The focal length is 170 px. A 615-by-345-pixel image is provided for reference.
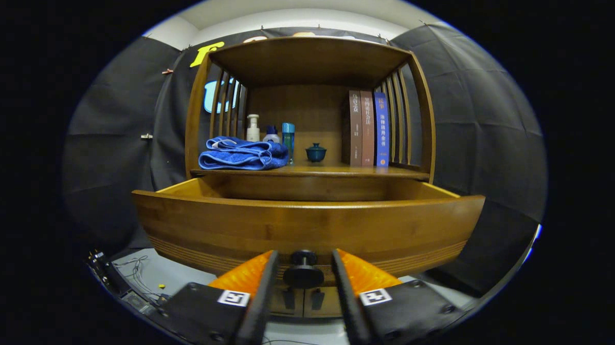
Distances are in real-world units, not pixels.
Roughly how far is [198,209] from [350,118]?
46.0 centimetres

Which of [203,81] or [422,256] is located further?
[203,81]

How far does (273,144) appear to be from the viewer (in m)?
0.36

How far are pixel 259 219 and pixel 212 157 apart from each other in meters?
0.24

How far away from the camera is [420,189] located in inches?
10.89

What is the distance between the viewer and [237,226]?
14.6cm

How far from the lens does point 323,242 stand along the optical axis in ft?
0.48

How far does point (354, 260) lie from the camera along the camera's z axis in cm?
11.1

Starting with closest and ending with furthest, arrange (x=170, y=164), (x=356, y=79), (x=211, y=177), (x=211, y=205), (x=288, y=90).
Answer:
(x=211, y=205)
(x=211, y=177)
(x=356, y=79)
(x=288, y=90)
(x=170, y=164)

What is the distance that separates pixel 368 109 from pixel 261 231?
47.4 centimetres

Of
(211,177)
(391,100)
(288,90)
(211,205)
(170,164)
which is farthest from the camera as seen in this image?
(170,164)

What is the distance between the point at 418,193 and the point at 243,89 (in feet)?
2.40

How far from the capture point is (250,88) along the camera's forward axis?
0.60 m

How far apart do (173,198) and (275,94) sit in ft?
2.02

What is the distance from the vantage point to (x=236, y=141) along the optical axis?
0.41 metres

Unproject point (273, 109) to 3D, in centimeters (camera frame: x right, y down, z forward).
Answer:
(-13.5, -29.1, 62.2)

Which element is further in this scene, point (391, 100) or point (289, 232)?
point (391, 100)

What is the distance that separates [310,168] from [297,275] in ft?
0.89

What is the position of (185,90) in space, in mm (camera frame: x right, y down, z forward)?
(-876, -710, 838)

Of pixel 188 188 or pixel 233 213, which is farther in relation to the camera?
pixel 188 188

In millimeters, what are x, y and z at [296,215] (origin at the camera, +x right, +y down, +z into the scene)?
(-10, 43, 143)

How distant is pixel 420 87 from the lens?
0.28 meters

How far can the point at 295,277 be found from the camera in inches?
4.62
